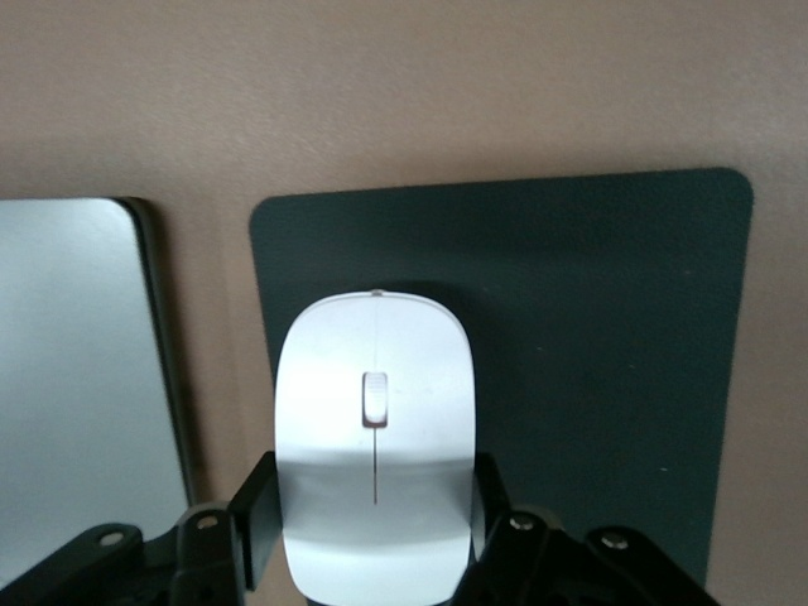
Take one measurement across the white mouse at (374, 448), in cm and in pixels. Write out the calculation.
True span ~ 5.6 cm
Edges: (275, 448), (474, 448)
Span in pixels = 474 - 275 = 199 px
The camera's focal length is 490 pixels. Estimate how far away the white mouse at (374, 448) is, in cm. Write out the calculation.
Depth = focal length * true span / span in pixels = 490 * 5.6 / 199 = 13.8 cm
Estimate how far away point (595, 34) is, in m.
0.15
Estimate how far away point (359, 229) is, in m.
0.17
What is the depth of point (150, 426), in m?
0.18
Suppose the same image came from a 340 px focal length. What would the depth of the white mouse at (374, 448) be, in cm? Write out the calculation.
Depth = focal length * true span / span in pixels = 340 * 5.6 / 199 = 9.6 cm
